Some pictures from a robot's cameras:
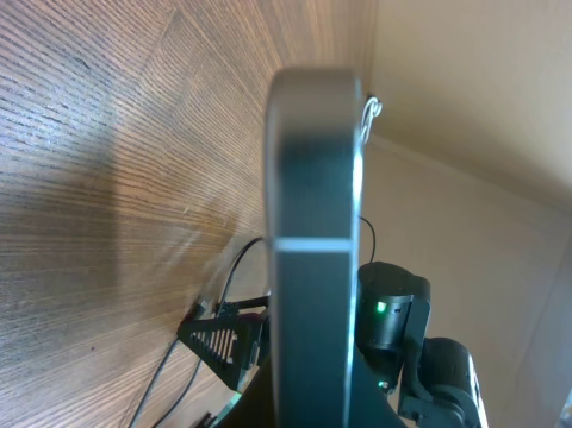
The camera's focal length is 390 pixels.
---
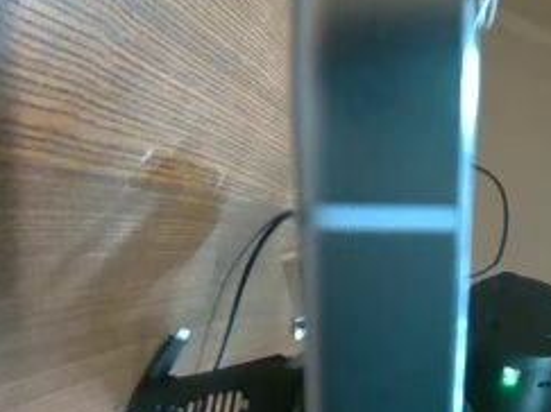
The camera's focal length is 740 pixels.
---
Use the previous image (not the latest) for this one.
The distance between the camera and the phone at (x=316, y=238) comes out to 5.3 cm.
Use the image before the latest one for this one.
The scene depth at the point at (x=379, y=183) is 108.2 cm.
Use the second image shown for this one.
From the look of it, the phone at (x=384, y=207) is 5.2 cm from the camera.
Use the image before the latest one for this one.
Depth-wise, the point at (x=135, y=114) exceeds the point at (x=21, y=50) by 6.1 cm.
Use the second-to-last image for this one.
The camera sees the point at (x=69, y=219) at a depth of 18.1 cm.
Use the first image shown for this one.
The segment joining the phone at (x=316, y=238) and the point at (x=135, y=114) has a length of 16.5 cm.
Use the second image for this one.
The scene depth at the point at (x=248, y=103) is 35.5 cm.
